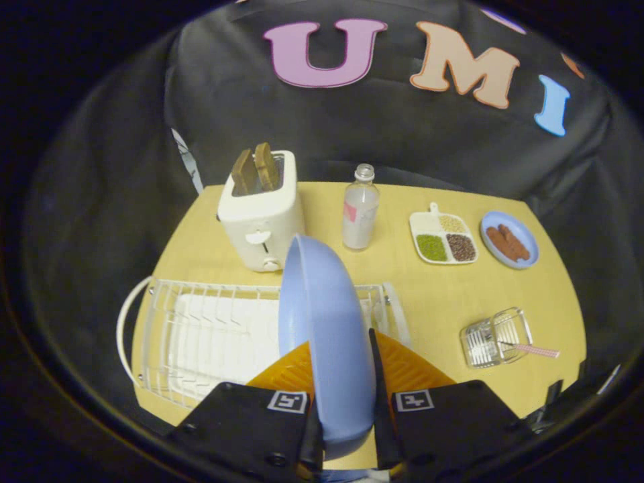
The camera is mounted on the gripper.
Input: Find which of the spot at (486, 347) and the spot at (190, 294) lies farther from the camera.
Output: spot at (190, 294)
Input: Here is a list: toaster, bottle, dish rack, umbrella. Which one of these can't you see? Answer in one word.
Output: Umbrella
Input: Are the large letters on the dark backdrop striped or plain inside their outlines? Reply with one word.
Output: Plain
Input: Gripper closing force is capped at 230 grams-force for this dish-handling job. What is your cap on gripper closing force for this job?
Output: 230 grams-force
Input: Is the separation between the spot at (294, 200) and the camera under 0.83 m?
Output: Yes
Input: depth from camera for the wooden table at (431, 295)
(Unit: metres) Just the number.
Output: 0.368
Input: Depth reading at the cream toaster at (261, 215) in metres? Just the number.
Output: 0.322
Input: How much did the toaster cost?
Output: I can't tell the toaster's price from a photo.
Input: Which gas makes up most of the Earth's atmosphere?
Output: Nitrogen gas
